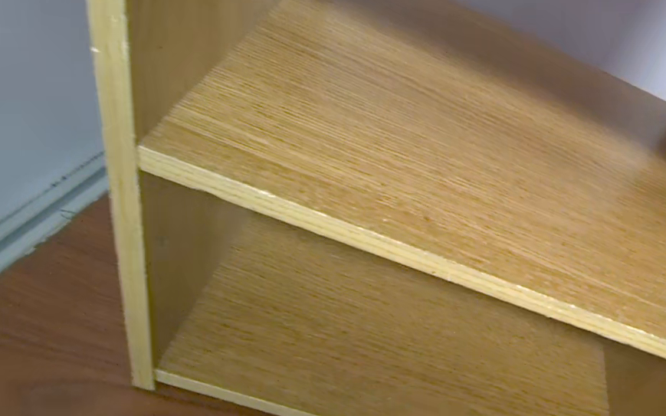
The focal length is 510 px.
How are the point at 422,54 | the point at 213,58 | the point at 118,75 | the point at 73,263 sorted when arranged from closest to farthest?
the point at 118,75 < the point at 213,58 < the point at 422,54 < the point at 73,263

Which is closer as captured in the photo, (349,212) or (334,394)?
(349,212)

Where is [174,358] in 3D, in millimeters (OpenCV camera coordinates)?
(-87, 84, 344)

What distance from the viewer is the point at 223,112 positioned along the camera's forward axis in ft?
0.805

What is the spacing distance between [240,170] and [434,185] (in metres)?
0.083

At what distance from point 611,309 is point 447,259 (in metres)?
0.079

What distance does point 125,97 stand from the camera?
206 mm

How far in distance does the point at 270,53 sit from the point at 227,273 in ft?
0.535

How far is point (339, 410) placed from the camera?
13.02 inches

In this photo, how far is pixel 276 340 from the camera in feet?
1.177

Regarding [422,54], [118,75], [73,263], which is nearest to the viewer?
[118,75]

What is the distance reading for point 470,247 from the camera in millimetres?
218

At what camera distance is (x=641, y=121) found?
1.101 feet

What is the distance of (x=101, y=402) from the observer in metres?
0.339

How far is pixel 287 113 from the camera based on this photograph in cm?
25.5

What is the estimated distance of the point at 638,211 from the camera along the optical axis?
261mm

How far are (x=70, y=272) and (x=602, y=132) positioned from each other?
355 mm

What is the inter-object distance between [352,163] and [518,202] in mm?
83

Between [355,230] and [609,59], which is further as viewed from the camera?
[609,59]

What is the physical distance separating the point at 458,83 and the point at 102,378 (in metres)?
0.263

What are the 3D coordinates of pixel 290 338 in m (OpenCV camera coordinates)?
(-0.023, 0.081, 0.361)

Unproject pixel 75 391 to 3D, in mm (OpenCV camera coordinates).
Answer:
(-136, 97, 342)
